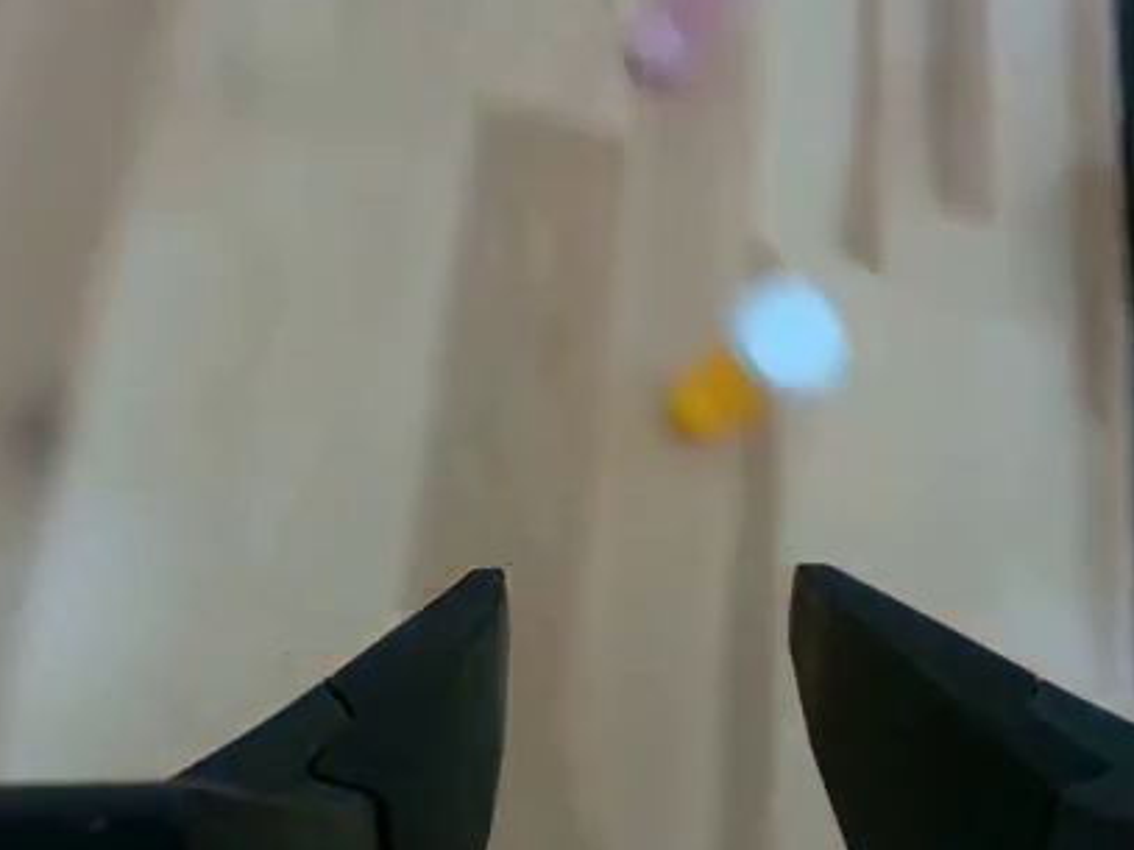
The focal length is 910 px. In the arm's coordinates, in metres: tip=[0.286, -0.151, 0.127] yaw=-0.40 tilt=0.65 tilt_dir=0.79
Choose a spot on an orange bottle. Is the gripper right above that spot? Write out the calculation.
Orange bottle: at (750, 360)
Spot straight below the gripper: (465, 647)
Error right in the image ≈ 0.057 m
Error up in the image ≈ 0.065 m
Image right, in the arm's axes = (cos(yaw), sin(yaw)) = (cos(-0.40), sin(-0.40)) = (0.921, -0.389)
Image up, in the arm's axes = (-sin(yaw), cos(yaw)) = (0.389, 0.921)
Move = error right × image right + error up × image up = 0.057 × (0.921, -0.389) + 0.065 × (0.389, 0.921) = (0.078, 0.038) m
Target = tip + move = (0.286, -0.151) + (0.078, 0.038) = (0.364, -0.113) m
Distance to move = √(0.078² + 0.038²) = 0.087 m
Lined up (within 0.02 m)? 0.087 ≥ 0.02, so no
